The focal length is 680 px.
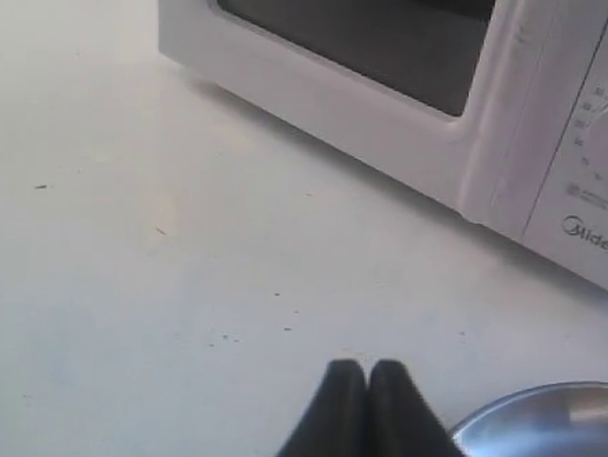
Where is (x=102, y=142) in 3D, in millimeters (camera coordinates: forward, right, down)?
(496, -142, -60)

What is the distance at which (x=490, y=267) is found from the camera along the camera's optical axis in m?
0.423

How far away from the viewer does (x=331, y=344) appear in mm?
353

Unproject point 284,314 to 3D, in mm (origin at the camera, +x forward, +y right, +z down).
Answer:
(368, -10, 46)

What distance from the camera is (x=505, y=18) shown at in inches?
13.59

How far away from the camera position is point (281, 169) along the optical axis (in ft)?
1.637

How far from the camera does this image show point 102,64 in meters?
0.607

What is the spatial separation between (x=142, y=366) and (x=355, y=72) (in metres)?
0.253

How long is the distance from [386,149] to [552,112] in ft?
0.426

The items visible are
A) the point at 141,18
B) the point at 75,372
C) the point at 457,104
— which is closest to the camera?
the point at 75,372

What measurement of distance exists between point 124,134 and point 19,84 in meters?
0.107

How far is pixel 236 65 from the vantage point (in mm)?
542

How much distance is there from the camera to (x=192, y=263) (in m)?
0.396

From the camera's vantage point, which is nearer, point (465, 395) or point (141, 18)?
point (465, 395)

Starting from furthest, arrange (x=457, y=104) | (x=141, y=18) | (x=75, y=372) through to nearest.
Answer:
(x=141, y=18)
(x=457, y=104)
(x=75, y=372)

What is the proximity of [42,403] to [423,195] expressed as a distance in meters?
0.291

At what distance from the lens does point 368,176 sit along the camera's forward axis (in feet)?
1.653

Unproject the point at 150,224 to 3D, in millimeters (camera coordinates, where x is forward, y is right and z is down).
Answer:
(422, -92, -2)

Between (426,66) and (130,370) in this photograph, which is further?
(426,66)

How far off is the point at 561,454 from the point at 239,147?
1.048 ft

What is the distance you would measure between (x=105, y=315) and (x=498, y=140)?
230 mm

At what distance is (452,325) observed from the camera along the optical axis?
37.3cm
